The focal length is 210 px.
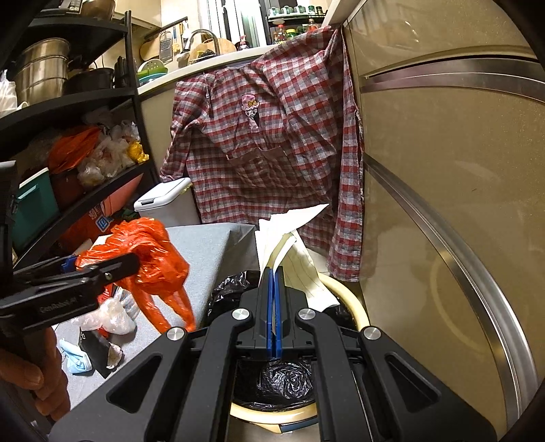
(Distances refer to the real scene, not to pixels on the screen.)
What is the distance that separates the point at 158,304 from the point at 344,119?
1.822 ft

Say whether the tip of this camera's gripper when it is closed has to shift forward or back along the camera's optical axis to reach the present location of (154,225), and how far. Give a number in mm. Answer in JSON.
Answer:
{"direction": "forward", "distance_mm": 46}

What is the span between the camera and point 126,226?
0.567 feet

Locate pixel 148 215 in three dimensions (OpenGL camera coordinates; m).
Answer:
(-0.476, 0.031, -0.705)

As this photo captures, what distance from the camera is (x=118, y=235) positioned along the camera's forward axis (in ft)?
0.532

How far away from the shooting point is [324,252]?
2.572ft

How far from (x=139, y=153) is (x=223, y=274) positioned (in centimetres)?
76.9

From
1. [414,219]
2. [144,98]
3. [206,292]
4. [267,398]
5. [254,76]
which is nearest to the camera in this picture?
[414,219]

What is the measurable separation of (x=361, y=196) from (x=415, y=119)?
27.6 cm

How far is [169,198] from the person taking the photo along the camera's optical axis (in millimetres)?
689

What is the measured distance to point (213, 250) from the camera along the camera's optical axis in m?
0.426

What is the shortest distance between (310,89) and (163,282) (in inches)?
19.66

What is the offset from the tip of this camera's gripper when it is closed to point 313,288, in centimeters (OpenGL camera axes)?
(2.8, -0.9, -1.1)

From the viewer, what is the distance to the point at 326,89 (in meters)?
0.417

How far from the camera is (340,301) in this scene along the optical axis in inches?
12.56

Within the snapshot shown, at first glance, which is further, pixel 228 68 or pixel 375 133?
pixel 228 68

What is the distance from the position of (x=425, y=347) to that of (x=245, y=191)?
2.763ft

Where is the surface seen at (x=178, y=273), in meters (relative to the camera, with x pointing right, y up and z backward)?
(-0.077, -0.042, -0.157)

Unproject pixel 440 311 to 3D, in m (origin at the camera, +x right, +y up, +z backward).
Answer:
(0.191, -0.101, -0.163)

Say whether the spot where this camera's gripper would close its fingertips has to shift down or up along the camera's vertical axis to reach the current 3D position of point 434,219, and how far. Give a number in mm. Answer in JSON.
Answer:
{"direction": "up", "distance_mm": 41}

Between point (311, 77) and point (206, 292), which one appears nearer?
point (206, 292)

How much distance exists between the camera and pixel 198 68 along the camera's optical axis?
0.630 meters

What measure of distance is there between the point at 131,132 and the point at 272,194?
0.730 meters

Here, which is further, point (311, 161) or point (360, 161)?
point (311, 161)

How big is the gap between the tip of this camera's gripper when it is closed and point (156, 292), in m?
0.106

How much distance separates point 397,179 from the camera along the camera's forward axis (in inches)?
10.84

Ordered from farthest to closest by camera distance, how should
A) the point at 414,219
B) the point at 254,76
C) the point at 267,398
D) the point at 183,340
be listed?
the point at 254,76 → the point at 267,398 → the point at 414,219 → the point at 183,340
